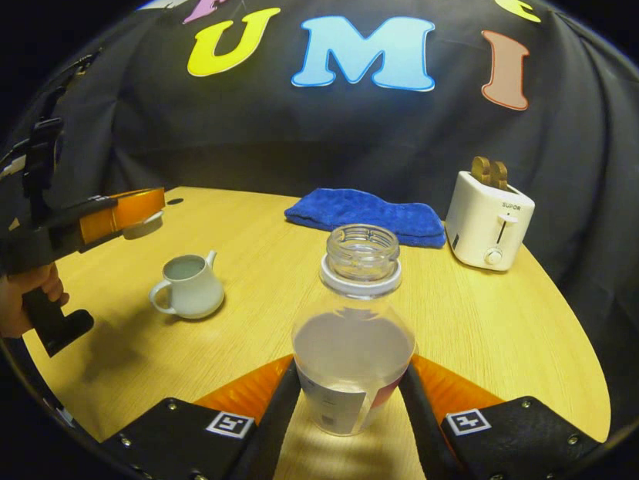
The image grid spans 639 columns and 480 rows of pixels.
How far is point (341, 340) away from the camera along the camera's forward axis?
98 millimetres

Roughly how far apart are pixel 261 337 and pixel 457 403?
0.220 meters

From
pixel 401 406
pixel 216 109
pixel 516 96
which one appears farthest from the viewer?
pixel 216 109

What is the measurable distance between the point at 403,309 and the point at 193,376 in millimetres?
264

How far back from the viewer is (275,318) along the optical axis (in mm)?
275

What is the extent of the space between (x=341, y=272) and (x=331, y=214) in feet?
1.374

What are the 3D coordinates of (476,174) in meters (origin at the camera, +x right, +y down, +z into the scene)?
(0.292, -0.146, 0.382)

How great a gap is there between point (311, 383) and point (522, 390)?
9.76 inches

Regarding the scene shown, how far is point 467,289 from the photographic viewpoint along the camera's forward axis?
0.315 metres

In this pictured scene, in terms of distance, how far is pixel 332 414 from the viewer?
0.373 feet

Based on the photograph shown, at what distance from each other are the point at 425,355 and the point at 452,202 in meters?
0.378

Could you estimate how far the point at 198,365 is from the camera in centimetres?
20.5

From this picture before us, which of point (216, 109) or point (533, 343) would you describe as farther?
point (216, 109)

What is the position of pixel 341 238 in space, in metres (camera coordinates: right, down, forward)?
(0.009, -0.001, 0.094)

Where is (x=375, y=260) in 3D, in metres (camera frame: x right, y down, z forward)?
(0.020, 0.008, 0.084)

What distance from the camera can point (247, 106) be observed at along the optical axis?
21.68 inches

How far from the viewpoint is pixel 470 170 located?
0.466m

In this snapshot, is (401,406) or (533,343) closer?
(401,406)

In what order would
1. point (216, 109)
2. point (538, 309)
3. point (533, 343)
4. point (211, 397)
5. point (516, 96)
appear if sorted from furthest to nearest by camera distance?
point (216, 109)
point (516, 96)
point (538, 309)
point (533, 343)
point (211, 397)

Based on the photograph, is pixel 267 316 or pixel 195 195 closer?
pixel 267 316

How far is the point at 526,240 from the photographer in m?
0.470

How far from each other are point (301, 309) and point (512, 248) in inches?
13.76

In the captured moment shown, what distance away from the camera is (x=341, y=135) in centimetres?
52.5
